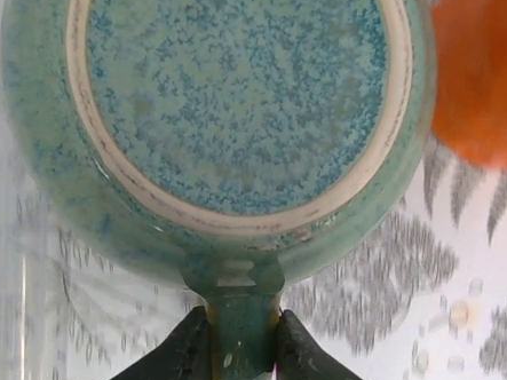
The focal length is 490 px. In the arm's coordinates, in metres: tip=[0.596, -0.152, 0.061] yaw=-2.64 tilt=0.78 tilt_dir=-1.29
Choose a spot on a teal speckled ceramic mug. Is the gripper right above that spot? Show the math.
Teal speckled ceramic mug: pixel (242, 99)
Where the gripper would land: (242, 315)
Gap right in the image: about -0.008 m
Gap up in the image: about 0.056 m
Image right, in the arm's axes = (cos(yaw), sin(yaw)) = (cos(-2.64), sin(-2.64)) = (-0.877, -0.481)
Image up, in the arm's axes = (-sin(yaw), cos(yaw)) = (0.481, -0.877)
Move = gap right * image right + gap up * image up = -0.008 * (-0.877, -0.481) + 0.056 * (0.481, -0.877) = (0.034, -0.045) m
Goal = tip + move = (0.596, -0.152) + (0.034, -0.045) = (0.630, -0.197) m
Length of the move = sqrt(0.034^2 + (-0.045)^2) = 0.056 m
Lined up (within 0.02 m)? 0.056 >= 0.02, so no
